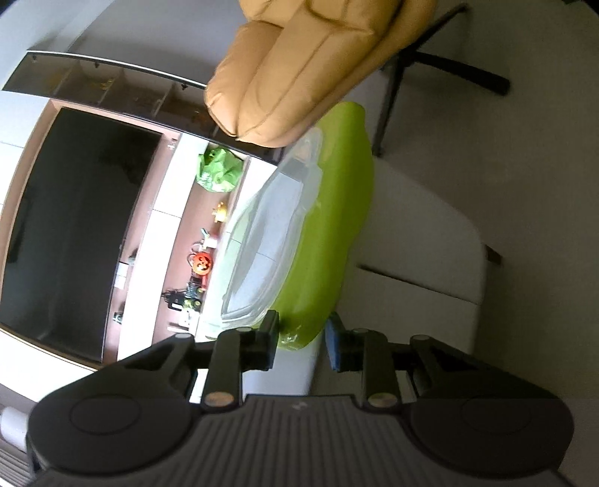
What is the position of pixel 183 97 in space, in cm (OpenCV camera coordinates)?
(-94.9, -124.3, 177.9)

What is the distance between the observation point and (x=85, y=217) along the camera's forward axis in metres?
1.478

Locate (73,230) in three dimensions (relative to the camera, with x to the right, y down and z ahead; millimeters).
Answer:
(-1605, -166, 1436)

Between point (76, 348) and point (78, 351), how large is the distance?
23mm

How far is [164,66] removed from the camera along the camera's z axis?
5.545 ft

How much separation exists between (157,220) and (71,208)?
2.349 feet

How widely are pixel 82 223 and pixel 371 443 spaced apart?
83.59 inches

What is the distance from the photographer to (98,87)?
1521mm

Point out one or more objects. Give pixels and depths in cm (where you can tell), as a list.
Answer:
- green bag [219,169]: 177.2 cm
- dark TV screen [75,206]: 143.9 cm
- orange pumpkin toy [202,262]: 181.7 cm
- tray [329,232]

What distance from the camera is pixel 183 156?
5.548 ft

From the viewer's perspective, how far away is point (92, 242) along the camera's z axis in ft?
4.936

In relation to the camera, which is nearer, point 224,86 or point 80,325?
point 224,86

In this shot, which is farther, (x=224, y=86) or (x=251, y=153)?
(x=251, y=153)

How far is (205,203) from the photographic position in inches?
77.61

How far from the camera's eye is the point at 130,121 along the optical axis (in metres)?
1.571

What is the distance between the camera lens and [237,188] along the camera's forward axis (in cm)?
182.4

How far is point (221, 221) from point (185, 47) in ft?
5.351
